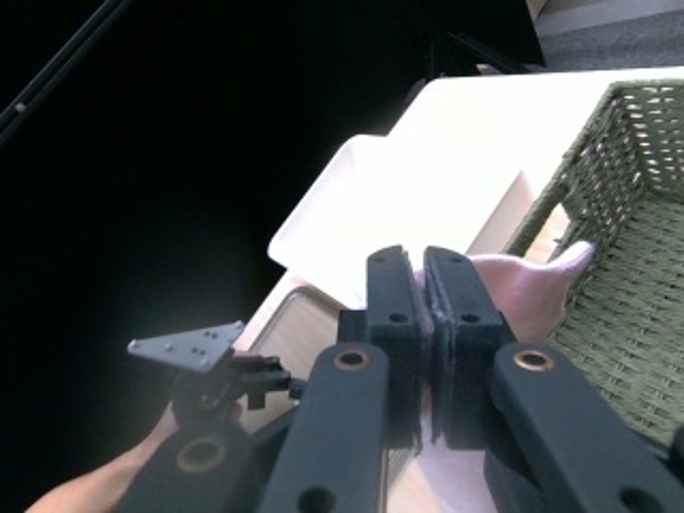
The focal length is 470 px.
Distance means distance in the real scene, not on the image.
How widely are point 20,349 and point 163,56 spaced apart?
32.59 inches

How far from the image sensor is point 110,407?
1368 millimetres

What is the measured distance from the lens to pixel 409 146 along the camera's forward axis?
0.534 m

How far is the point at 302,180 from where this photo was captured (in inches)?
58.74

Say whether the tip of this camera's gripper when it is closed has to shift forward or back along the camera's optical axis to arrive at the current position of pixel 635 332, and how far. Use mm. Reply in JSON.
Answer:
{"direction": "forward", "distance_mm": 211}

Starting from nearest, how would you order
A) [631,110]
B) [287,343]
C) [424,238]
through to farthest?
[631,110]
[424,238]
[287,343]

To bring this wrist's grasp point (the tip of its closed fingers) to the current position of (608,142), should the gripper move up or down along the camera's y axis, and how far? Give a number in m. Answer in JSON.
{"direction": "up", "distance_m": 0.092}

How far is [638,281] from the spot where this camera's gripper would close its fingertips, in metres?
0.310

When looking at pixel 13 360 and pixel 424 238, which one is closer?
pixel 424 238

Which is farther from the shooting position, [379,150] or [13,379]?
[13,379]

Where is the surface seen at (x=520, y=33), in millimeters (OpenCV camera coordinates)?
(535, -669, 1347)

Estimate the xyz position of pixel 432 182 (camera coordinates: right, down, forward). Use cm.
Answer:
(10.3, -8.3, 51.7)

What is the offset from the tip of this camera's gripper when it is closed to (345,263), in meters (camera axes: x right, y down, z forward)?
(-0.012, 0.000, 0.431)

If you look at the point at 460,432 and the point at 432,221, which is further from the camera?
the point at 432,221

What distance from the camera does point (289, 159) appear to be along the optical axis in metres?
1.449

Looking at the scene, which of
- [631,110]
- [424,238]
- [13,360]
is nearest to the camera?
[631,110]

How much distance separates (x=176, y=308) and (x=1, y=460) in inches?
22.48

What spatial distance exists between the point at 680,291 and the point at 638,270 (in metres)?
0.034

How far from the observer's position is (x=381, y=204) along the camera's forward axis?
0.559 meters

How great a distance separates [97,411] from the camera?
1354 mm

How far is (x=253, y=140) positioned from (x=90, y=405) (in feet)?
2.887

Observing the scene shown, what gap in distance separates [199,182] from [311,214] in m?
0.817

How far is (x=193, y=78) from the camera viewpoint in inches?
49.25

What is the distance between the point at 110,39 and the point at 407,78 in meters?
0.903

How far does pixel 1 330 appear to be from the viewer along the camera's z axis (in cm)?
118.9

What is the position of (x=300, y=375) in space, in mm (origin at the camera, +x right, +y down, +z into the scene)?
(-47, 138, 542)

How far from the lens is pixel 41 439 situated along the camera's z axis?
51.27 inches
